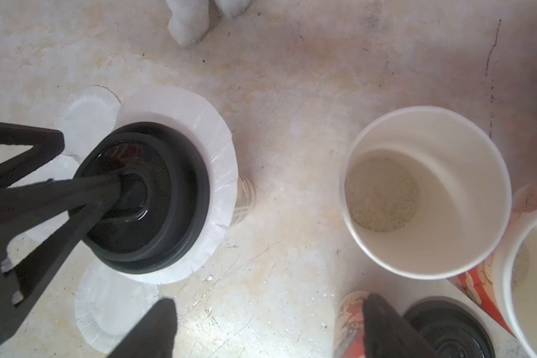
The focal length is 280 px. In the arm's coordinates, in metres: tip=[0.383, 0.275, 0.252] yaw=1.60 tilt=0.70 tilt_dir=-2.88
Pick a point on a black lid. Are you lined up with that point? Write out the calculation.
Black lid: at (146, 233)
Spot straight below the gripper: (307, 255)
Error right in the image: about -0.081 m
Error up in the image: about 0.026 m
Image right, in the arm's axes = (cos(yaw), sin(yaw)) = (cos(1.60), sin(1.60)) = (-0.029, 1.000)
Image up, in the arm's axes = (-sin(yaw), cos(yaw)) = (-1.000, -0.029)
Move = error right * image right + error up * image up = -0.081 * (-0.029, 1.000) + 0.026 * (-1.000, -0.029) = (-0.024, -0.082) m
New position = tip + move = (0.383, 0.275) + (-0.024, -0.082) = (0.359, 0.193) m
Length of the move = sqrt((-0.024)^2 + (-0.082)^2) = 0.085 m
Lined up (within 0.02 m)? 0.085 >= 0.02, so no
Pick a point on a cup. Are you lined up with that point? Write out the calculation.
Cup: at (469, 190)
Spot straight below the gripper: (307, 255)
Error right in the image: about 0.111 m
Error up in the image: about 0.052 m
Image right, in the arm's axes = (cos(yaw), sin(yaw)) = (cos(1.60), sin(1.60)) = (-0.029, 1.000)
Image up, in the arm's axes = (-sin(yaw), cos(yaw)) = (-1.000, -0.029)
Move = error right * image right + error up * image up = 0.111 * (-0.029, 1.000) + 0.052 * (-1.000, -0.029) = (-0.055, 0.109) m
New position = tip + move = (0.383, 0.275) + (-0.055, 0.109) = (0.328, 0.384) m
Length of the move = sqrt((-0.055)^2 + 0.109^2) = 0.122 m
Lined up (within 0.02 m)? 0.122 >= 0.02, so no
